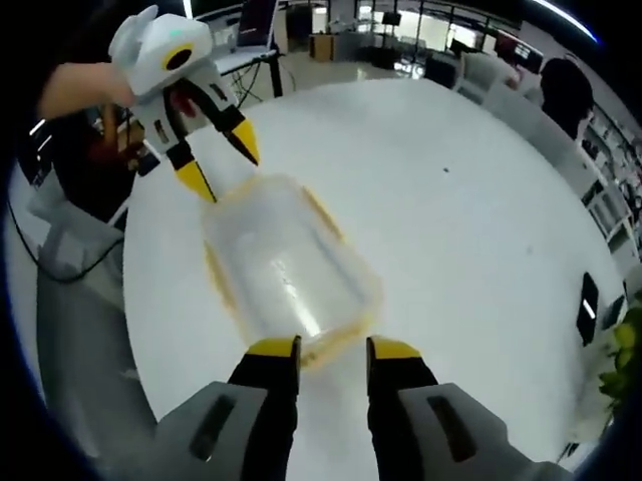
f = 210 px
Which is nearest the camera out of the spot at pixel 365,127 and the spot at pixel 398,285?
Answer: The spot at pixel 398,285.
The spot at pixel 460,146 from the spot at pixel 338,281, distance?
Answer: Approx. 16.0 inches.
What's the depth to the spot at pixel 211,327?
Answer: Approx. 7.8 inches.
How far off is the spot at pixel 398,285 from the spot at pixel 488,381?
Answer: Approx. 6.7 inches.
